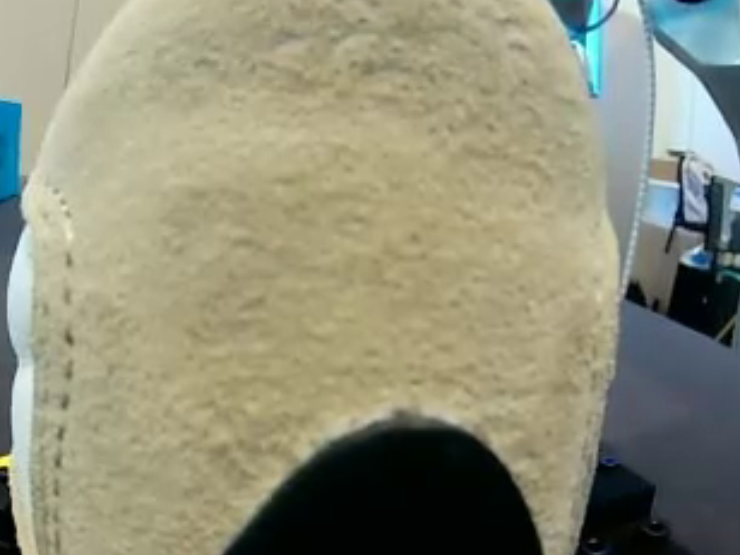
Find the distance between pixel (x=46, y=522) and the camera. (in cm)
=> 4.0 centimeters
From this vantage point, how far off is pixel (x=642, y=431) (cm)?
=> 20.1 centimeters
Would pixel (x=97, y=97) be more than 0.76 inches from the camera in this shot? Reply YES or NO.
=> YES
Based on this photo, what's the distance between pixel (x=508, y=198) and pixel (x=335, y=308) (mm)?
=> 21 millimeters
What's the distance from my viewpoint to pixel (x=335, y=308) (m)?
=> 0.046 meters
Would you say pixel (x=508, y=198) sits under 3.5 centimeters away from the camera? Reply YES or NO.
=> NO
